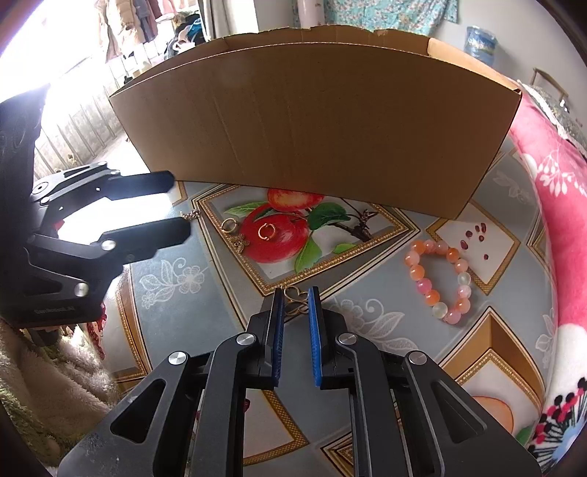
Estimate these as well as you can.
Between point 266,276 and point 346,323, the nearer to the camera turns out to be point 346,323.
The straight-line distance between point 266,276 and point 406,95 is 13.1cm.
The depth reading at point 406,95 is 8.4cm.
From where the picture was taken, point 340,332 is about 8.6cm away.
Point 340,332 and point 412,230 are 10.0cm apart.
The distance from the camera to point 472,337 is 10.0cm.
